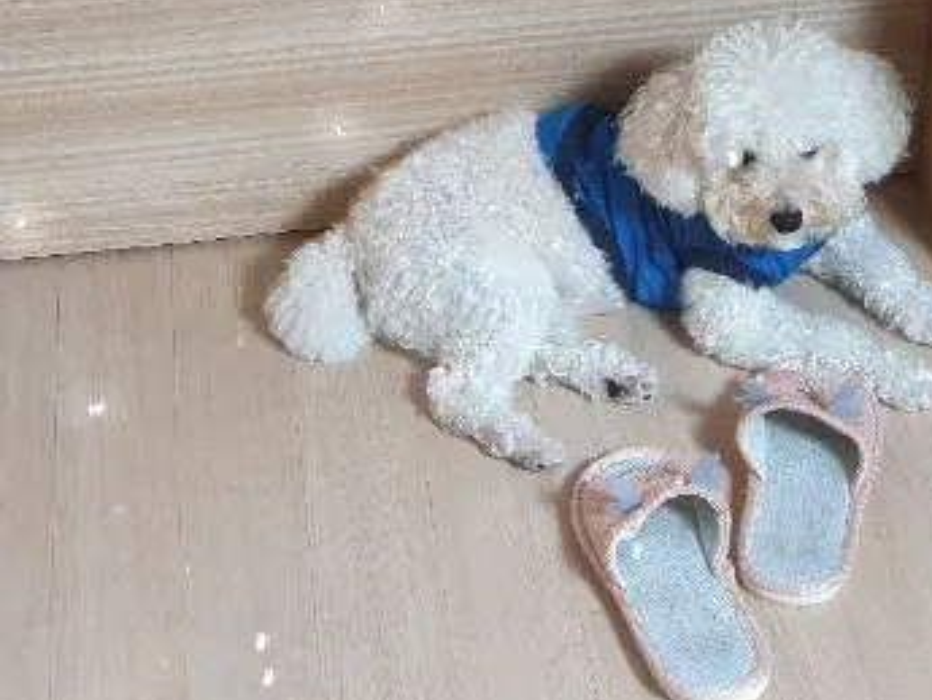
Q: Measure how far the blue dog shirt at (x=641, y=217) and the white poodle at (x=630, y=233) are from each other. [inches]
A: That's roughly 0.6 inches.
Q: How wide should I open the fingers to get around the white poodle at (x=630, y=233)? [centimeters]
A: Looks like 20.5 centimeters.
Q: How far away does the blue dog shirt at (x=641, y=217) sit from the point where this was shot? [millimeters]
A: Approximately 2726 millimeters.
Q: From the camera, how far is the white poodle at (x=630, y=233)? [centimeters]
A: It's 272.8 centimeters away.
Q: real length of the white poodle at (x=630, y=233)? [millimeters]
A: 474 millimeters end to end.
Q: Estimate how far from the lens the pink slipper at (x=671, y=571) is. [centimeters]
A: Close to 254.4 centimeters.
